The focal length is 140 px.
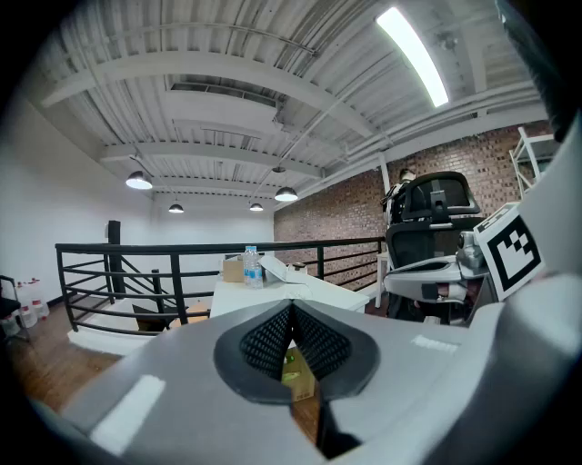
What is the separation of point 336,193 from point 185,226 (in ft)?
17.940

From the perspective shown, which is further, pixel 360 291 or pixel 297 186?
pixel 297 186

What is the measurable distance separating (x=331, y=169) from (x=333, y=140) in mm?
1079

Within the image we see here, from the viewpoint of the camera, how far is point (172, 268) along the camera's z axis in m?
0.852

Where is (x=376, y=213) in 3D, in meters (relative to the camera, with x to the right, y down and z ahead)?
(1.681, -0.353, 2.405)

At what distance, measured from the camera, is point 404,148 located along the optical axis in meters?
1.790

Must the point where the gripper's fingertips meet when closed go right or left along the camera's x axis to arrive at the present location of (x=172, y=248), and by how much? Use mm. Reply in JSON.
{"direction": "left", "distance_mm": 916}

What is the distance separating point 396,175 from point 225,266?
2.903 meters

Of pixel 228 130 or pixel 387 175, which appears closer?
pixel 228 130

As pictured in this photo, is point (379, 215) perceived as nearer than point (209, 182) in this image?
Yes

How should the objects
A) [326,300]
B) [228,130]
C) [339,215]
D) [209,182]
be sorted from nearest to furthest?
[326,300]
[228,130]
[339,215]
[209,182]

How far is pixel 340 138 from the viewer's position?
7.793ft

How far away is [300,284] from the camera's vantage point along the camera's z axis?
0.742 m

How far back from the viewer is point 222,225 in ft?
17.454

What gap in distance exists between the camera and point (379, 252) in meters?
2.180

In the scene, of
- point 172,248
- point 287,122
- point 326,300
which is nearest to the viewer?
point 326,300

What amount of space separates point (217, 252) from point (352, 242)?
158.8 centimetres

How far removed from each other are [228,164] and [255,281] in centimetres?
372.9

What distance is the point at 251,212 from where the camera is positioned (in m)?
5.928

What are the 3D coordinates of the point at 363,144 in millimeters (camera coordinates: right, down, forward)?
(1308, -1574, 2057)

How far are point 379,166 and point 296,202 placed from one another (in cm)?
305.3

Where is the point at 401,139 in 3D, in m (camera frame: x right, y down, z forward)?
(1.980, -1.659, 1.770)

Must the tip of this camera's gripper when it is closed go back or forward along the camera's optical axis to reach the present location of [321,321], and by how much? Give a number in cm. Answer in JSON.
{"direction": "back", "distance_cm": 3.9}

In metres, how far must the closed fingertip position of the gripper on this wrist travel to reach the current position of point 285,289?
0.616

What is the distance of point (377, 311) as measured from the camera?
5.044ft

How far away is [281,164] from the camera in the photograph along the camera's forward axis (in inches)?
121.98

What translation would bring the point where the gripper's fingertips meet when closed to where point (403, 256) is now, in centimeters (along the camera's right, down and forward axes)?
(53.5, 6.6, 43.7)
